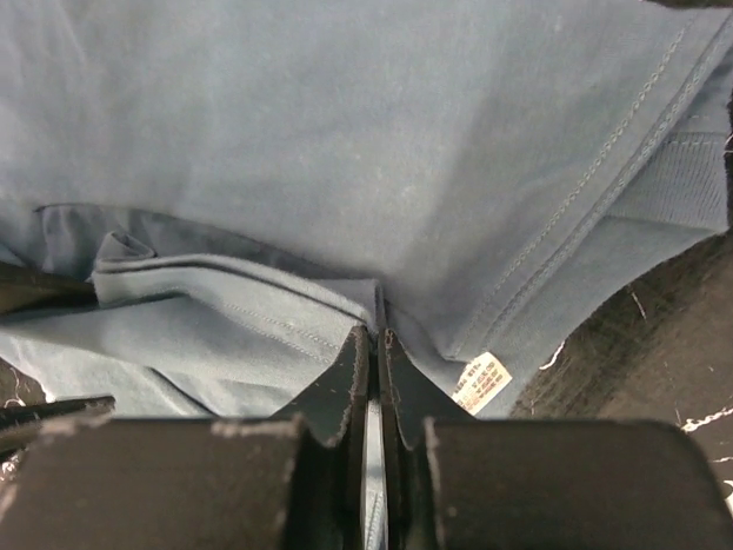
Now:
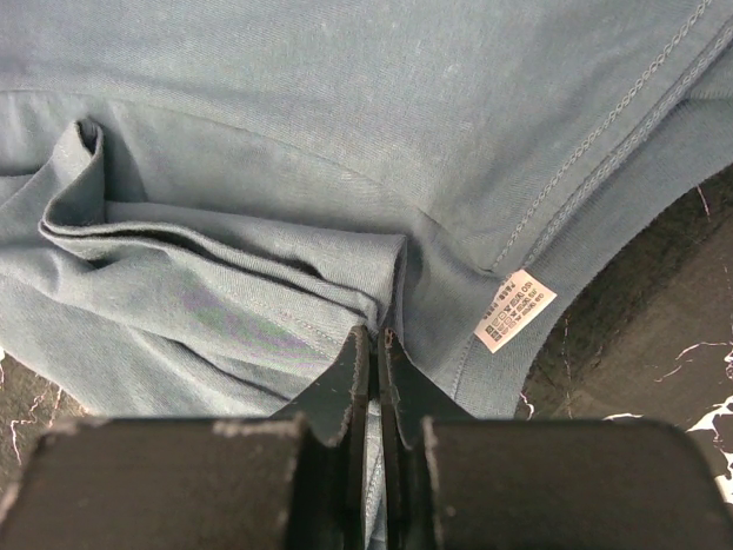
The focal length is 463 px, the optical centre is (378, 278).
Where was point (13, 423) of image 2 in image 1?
hidden
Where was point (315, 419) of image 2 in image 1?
on the gripper
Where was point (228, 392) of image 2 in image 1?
hidden
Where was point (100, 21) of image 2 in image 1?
[130, 156]
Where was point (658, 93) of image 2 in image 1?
[587, 224]
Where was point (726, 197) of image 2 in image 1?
[659, 304]
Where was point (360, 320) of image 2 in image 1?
moved
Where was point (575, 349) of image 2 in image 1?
hidden
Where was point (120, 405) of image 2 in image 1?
hidden
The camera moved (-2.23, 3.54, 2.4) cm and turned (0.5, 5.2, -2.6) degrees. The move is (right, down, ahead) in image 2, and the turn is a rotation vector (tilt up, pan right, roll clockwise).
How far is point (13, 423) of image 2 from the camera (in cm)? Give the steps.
In image 1: hidden, so can't triangulate
Depth by eye ≈ 26.2 cm
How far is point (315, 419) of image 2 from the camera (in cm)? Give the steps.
In image 1: it moves with the camera, so can't triangulate
Depth by eye ≈ 7.8 cm
